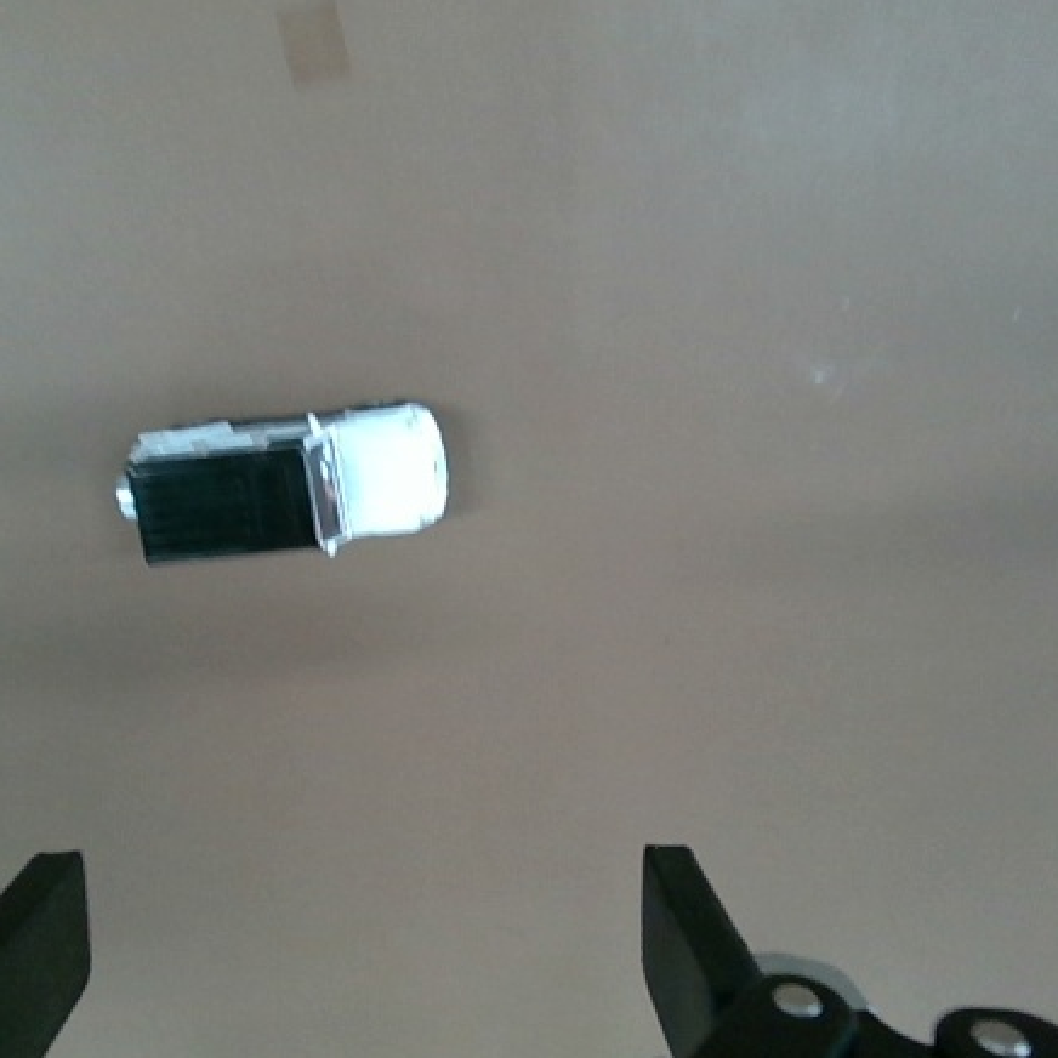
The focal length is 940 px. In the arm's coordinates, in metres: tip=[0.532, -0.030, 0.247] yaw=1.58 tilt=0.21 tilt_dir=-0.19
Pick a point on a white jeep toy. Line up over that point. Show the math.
White jeep toy: pixel (292, 479)
Going straight down, the gripper lands at: (427, 492)
Gap right in the image ≈ -0.051 m
Gap up in the image ≈ 0.012 m
Image right, in the arm's axes = (cos(yaw), sin(yaw)) = (cos(1.58), sin(1.58)) = (-0.009, 1.000)
Image up, in the arm's axes = (-sin(yaw), cos(yaw)) = (-1.000, -0.009)
Move = gap right * image right + gap up * image up = -0.051 * (-0.009, 1.000) + 0.012 * (-1.000, -0.009) = (-0.012, -0.051) m
Goal = tip + move = (0.532, -0.030) + (-0.012, -0.051) = (0.520, -0.081) m
Distance to move = sqrt((-0.012)^2 + (-0.051)^2) = 0.052 m
Lined up already (within 0.02 m)? 0.052 >= 0.02, so no
